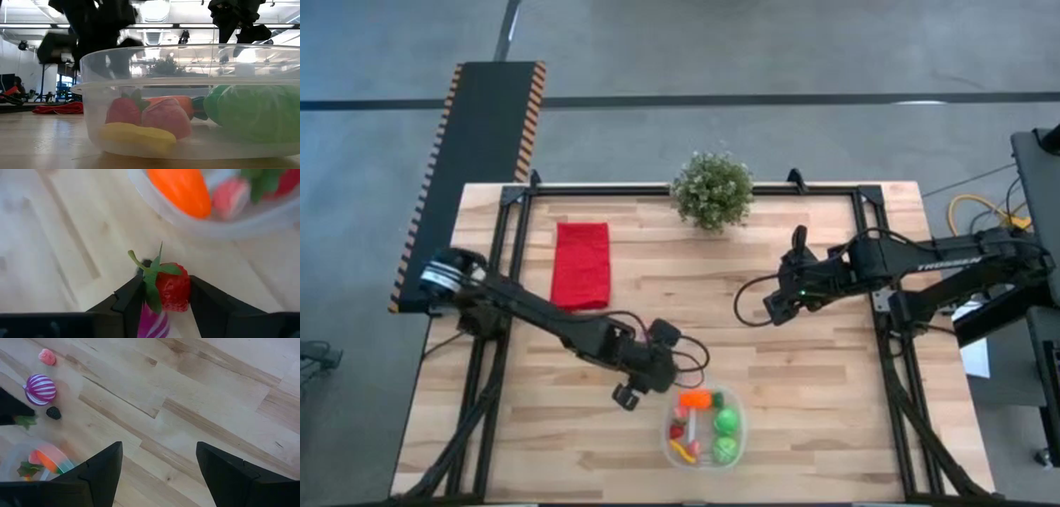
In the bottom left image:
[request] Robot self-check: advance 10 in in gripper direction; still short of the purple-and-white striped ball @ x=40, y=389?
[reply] Nope
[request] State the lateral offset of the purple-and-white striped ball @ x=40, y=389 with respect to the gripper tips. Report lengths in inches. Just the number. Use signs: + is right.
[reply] -8.1
